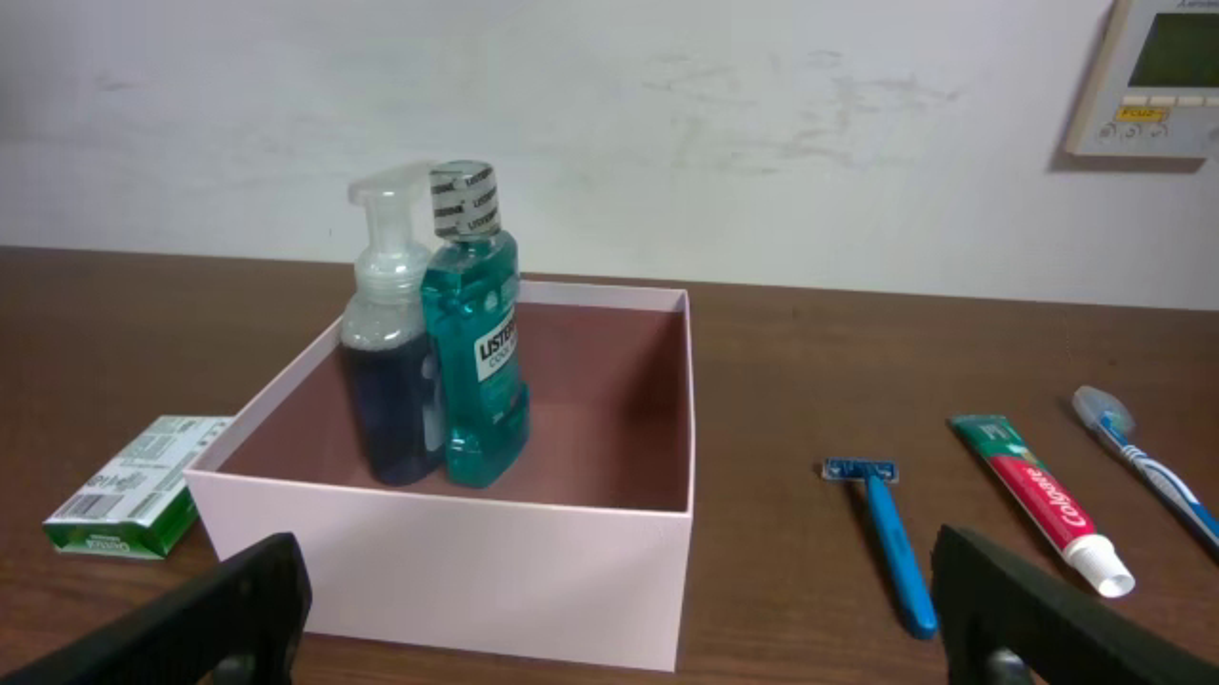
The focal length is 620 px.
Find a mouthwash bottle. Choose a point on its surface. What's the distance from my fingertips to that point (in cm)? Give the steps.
Where the fingertips would meet: pixel (602, 567), depth ≈ 9.5 cm
Mouthwash bottle: pixel (471, 278), depth ≈ 30.0 cm
Forward = object depth - fingertip depth = 30.0 - 9.5 = 20.5 cm
Right of the fingertips ≈ -6.4 cm
Down from the fingertips ≈ -6.5 cm
Straight-line distance = √(forward² + right² + down²) = √(20.5² + (-6.4)² + (-6.5)²) = 22.4 cm
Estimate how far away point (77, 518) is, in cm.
29.8
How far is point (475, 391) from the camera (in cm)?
32.6
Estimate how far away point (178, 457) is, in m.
0.336
